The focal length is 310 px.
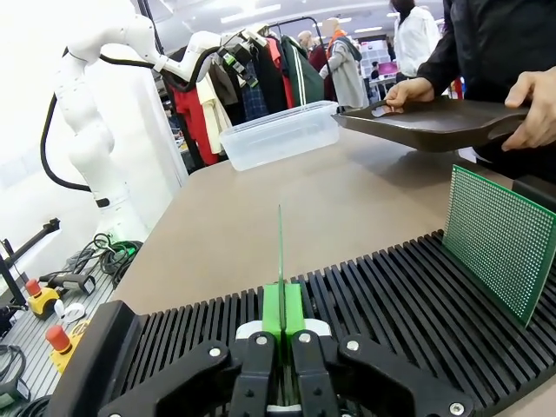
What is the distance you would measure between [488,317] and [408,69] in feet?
7.86

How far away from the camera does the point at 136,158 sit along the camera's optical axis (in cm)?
182.5

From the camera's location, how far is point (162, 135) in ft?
6.70

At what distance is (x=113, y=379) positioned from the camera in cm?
20.6

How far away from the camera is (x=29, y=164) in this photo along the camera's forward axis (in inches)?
67.89

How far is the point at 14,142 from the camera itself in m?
1.65

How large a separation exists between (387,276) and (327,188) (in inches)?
11.02

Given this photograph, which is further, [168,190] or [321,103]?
[168,190]

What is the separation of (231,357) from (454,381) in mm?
131

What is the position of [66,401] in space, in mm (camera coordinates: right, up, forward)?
(-148, -129, 155)

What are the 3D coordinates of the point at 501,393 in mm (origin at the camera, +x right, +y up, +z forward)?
(121, -96, 119)

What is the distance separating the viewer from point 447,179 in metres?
0.40

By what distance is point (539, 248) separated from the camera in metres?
0.14

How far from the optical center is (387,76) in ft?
22.53

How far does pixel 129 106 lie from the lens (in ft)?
5.61

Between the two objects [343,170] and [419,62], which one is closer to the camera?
[343,170]

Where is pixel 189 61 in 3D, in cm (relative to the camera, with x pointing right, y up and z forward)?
(-27.6, 48.4, 87.1)

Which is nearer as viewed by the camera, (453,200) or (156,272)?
(453,200)

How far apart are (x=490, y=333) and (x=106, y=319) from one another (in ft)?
1.01

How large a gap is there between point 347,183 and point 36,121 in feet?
7.19

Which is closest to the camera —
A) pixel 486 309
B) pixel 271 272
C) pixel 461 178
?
pixel 486 309

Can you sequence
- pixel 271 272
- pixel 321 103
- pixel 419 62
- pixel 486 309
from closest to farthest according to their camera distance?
pixel 486 309, pixel 271 272, pixel 321 103, pixel 419 62

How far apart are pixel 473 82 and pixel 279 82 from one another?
1466 millimetres
